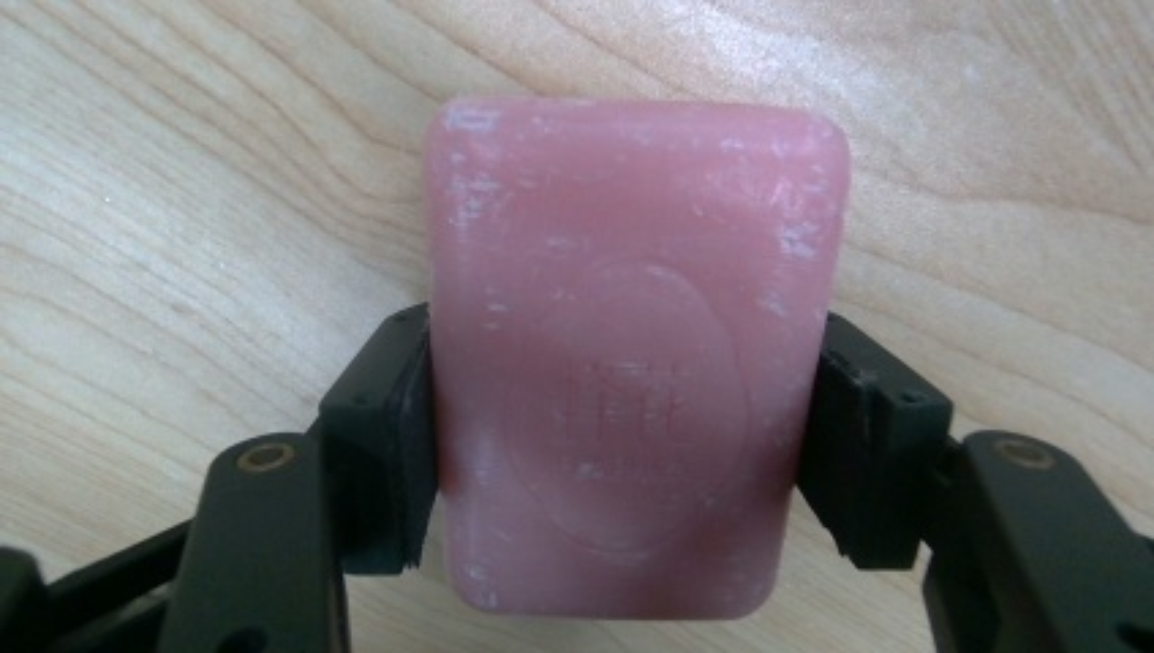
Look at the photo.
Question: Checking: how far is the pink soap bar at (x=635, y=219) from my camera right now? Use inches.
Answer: Around 2.6 inches.

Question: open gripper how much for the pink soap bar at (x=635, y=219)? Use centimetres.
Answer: Just about 4.8 centimetres.

